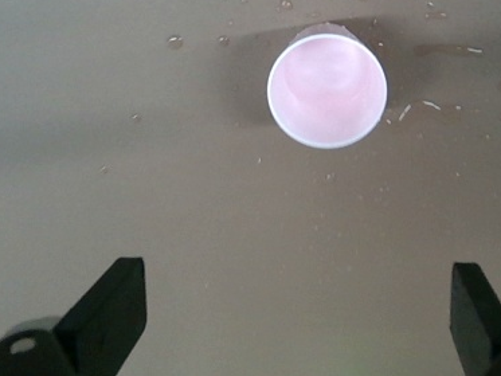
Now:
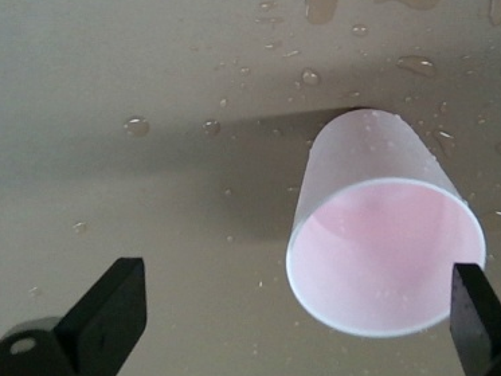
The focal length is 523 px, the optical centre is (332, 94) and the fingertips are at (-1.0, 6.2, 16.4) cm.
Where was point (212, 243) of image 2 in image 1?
[226, 129]
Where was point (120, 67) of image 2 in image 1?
[164, 1]
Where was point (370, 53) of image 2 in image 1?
out of view
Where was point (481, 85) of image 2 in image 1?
[398, 6]
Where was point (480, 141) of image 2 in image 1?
[402, 46]
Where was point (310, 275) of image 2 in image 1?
[286, 114]
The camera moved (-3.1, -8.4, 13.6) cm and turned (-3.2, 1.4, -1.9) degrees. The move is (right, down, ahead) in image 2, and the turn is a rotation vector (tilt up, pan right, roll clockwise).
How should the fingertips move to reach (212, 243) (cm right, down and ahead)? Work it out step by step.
In image 1: (226, 129)
Lens distortion: small
Without the rotation = (226, 129) rotated by (3.2, -1.4, 1.9) degrees = (212, 96)
Disparity in y = 96 - 243 = -147 px
Pixels from centre = 96 - 94 = 2 px
Depth = (focal length * move down - pixels from centre * move ahead) / disparity = (523 * (-8.4) - 2 * 13.6) / (-147) = (-4393.2 - 27.2) / (-147) = -4420.4 / (-147) = 30.1 cm
Right of the camera = (x - centre x) * depth / focal length = (212 - 332) * 30.1 / 523 = -6.9 cm
Down from the camera = (y - centre y) * depth / focal length = (243 - 94) * 30.1 / 523 = 8.6 cm
From the fingertips = (right, down, depth) - fingertips = (-6.9, 8.6, 30.1) - (-1.0, 6.2, 16.4) = (-5.9, 2.4, 13.7) cm
Would the fingertips close on that exact spot? no
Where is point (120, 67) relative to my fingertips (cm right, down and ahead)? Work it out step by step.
In image 1: (164, 1)
Lens distortion: small
Without the rotation = (164, 1) rotated by (3.2, -1.4, 1.9) degrees = (151, -36)
Disparity in y = -36 - 67 = -103 px
Pixels from centre = -36 - 94 = -130 px
Depth = (focal length * move down - pixels from centre * move ahead) / disparity = (523 * (-8.4) - (-130) * 13.6) / (-103) = (-4393.2 - (-1768)) / (-103) = -2625.2 / (-103) = 25.5 cm
Right of the camera = (x - centre x) * depth / focal length = (120 - 332) * 25.5 / 523 = -10.3 cm
Down from the camera = (y - centre y) * depth / focal length = (67 - 94) * 25.5 / 523 = -1.3 cm
From the fingertips = (right, down, depth) - fingertips = (-10.3, -1.3, 25.5) - (-1.0, 6.2, 16.4) = (-9.3, -7.5, 9.1) cm
Would the fingertips close on that exact spot? no
